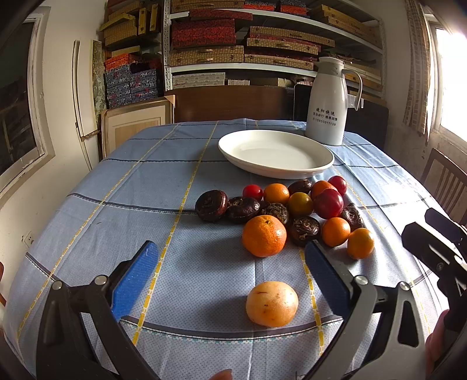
**Does a rightward nudge carry the white thermos jug at x=329, y=99 away from the centre or toward the centre of the image? Return JSON.**
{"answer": "away from the centre"}

**Assuming identical actual sizes, which would cover fewer pixels: the white thermos jug at x=329, y=99 or the pale yellow fruit at x=273, y=301? Return JSON.**
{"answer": "the white thermos jug"}

**Would a depth camera at this viewpoint give the bright orange at x=265, y=235 a lesser depth reading than the white thermos jug at x=329, y=99? Return JSON.**
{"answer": "yes"}

